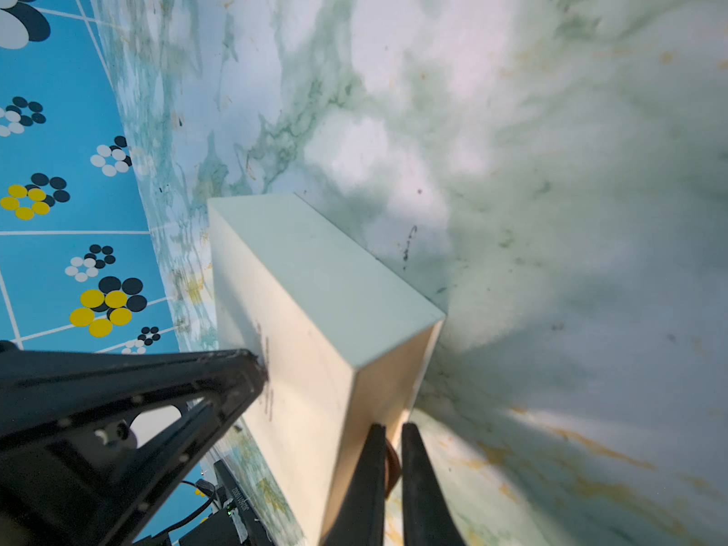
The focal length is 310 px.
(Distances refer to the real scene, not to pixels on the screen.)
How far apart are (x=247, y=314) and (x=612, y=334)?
0.108 m

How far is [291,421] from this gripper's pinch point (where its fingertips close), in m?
0.032

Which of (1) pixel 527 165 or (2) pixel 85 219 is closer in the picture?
(1) pixel 527 165

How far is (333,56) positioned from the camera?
10.5 centimetres

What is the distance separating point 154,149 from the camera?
35.0cm

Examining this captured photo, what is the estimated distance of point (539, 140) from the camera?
62 millimetres

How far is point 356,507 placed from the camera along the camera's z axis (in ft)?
0.209

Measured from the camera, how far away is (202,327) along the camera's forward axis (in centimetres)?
35.5

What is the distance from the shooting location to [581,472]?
0.070m

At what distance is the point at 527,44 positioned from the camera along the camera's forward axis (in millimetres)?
60

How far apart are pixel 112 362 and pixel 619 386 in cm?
14.6

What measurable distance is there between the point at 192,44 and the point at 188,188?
110mm

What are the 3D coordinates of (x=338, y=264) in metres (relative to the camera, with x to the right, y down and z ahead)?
(-0.008, -0.003, 0.102)

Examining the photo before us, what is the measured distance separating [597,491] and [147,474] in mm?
135

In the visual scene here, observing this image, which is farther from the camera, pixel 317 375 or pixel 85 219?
pixel 85 219

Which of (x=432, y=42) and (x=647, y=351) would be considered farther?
(x=432, y=42)

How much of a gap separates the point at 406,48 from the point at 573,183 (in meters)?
0.056

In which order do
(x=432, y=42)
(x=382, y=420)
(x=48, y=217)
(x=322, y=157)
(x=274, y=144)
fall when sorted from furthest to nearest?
(x=48, y=217), (x=274, y=144), (x=322, y=157), (x=382, y=420), (x=432, y=42)

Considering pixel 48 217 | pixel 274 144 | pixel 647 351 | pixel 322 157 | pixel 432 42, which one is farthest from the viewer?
pixel 48 217

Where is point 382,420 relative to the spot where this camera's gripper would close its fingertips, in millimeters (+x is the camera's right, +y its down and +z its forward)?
(-1, -5, 2)

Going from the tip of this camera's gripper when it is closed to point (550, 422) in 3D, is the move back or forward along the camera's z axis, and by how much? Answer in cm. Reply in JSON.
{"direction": "back", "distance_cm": 2.3}

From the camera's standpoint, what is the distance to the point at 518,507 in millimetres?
85

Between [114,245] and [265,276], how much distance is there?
0.591m

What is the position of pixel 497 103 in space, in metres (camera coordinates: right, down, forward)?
(0.031, -0.036, 0.067)

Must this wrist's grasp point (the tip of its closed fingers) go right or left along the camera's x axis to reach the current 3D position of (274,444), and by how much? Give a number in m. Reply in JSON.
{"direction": "left", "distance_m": 0.042}

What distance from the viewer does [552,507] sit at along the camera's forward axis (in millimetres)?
77

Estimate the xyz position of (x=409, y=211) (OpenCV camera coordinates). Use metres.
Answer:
(0.015, -0.018, 0.093)
